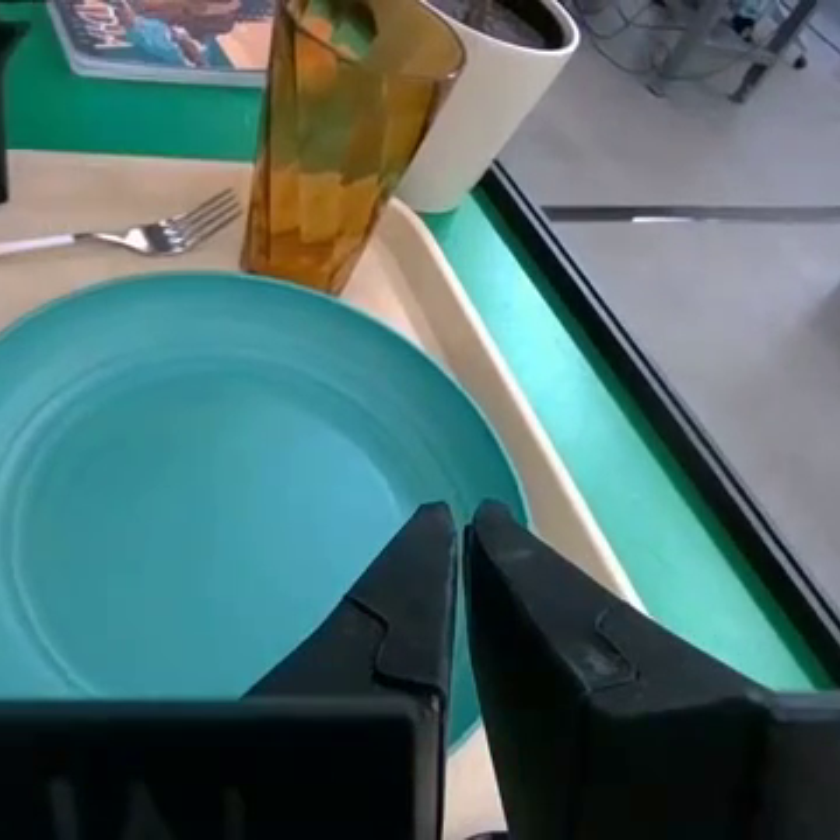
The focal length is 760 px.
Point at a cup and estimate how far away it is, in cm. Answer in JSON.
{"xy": [355, 103], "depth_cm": 32.8}
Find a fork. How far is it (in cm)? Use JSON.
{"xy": [176, 234], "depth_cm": 43.0}
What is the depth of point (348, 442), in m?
0.369
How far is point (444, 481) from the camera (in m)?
0.365
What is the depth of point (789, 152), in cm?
309.7
